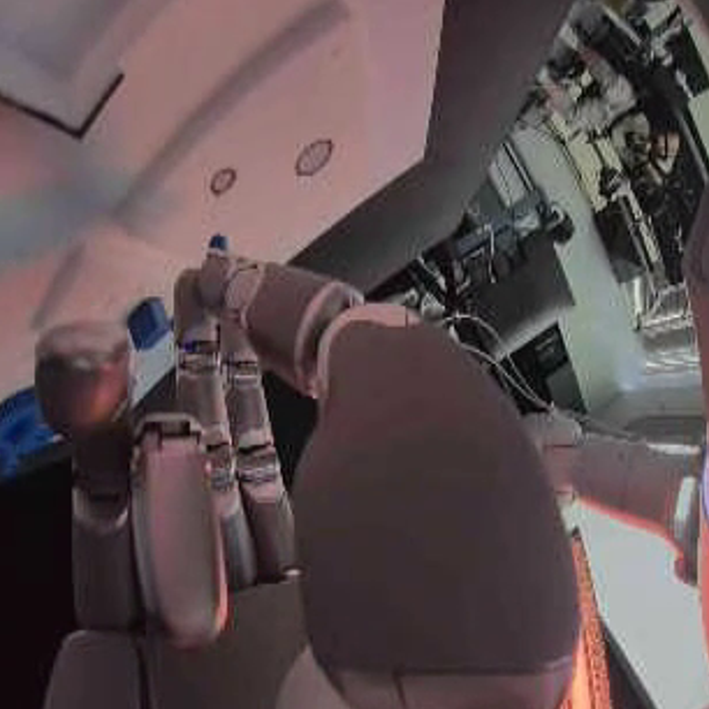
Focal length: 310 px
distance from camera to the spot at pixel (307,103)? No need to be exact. The camera is separated from the spot at pixel (307,103) by 12 centimetres.
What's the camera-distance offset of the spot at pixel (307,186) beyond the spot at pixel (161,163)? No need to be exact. The spot at pixel (307,186) is more remote from the camera than the spot at pixel (161,163) by 8 centimetres.
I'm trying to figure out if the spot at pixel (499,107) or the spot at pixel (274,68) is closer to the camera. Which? Comparing how far the spot at pixel (499,107) and the spot at pixel (274,68) are from the camera, the nearer is the spot at pixel (274,68).
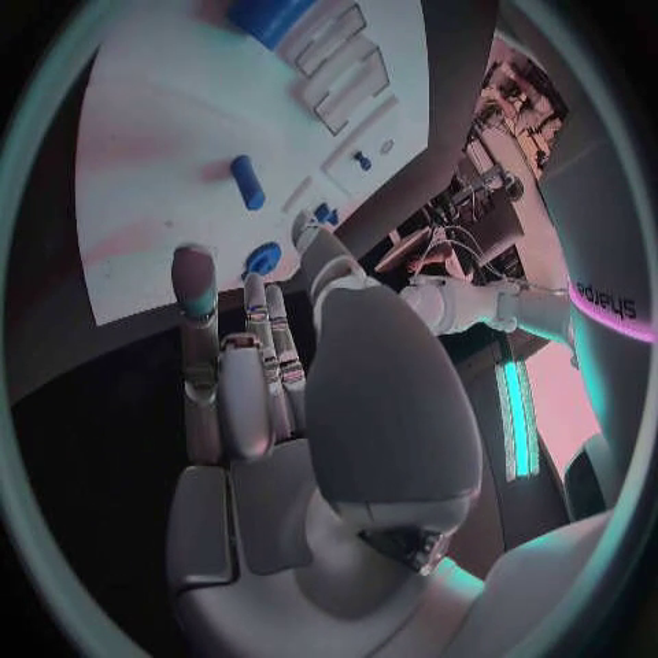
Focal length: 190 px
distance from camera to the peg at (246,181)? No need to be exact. The camera is separated from the peg at (246,181) by 11 centimetres.
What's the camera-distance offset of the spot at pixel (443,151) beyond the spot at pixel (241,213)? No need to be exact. The spot at pixel (443,151) is more remote from the camera than the spot at pixel (241,213) by 10 centimetres.
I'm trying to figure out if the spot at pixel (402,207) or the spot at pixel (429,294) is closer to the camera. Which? Comparing how far the spot at pixel (402,207) and the spot at pixel (429,294) are from the camera, the nearer is the spot at pixel (429,294).
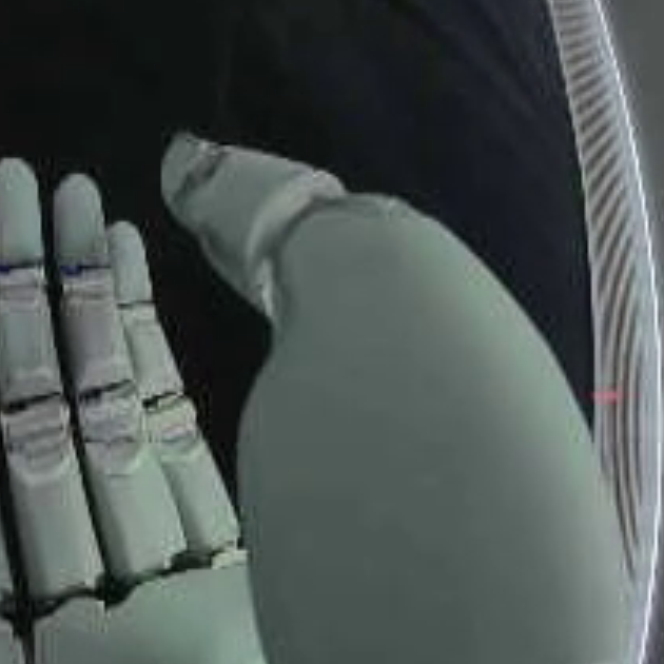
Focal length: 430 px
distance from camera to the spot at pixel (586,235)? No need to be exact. The camera is separated from the spot at pixel (586,235) by 153 centimetres.
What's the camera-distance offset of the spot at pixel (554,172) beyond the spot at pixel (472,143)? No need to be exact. The spot at pixel (554,172) is more remote from the camera than the spot at pixel (472,143) by 32 centimetres.
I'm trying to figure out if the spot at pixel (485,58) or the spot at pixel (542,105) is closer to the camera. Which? Comparing how far the spot at pixel (485,58) and the spot at pixel (542,105) are from the camera, the nearer is the spot at pixel (485,58).
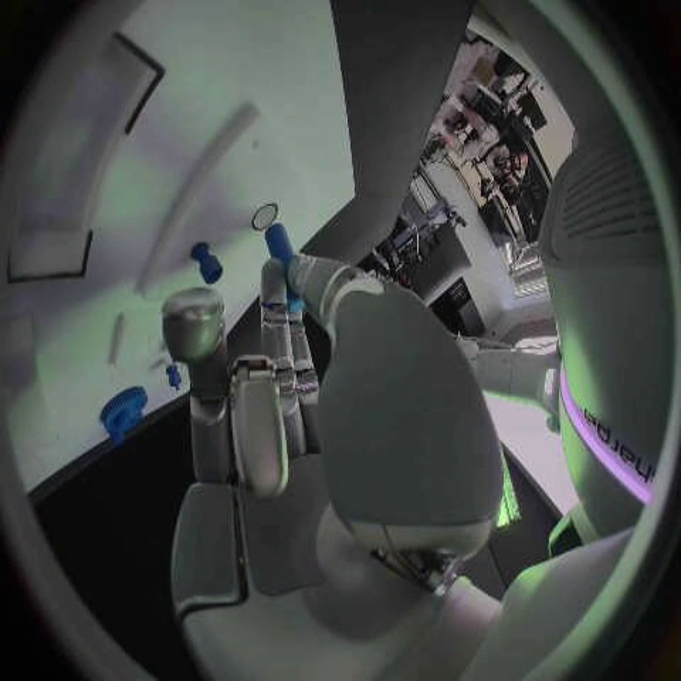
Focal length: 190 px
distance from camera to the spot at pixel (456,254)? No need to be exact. The camera is separated from the spot at pixel (456,254) by 118 centimetres.
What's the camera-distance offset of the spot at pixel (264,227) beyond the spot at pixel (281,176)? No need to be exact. The spot at pixel (264,227) is more remote from the camera than the spot at pixel (281,176) by 3 centimetres.
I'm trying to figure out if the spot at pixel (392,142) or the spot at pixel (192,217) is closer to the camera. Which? Comparing how far the spot at pixel (392,142) and the spot at pixel (192,217) are from the camera, the nearer is the spot at pixel (192,217).
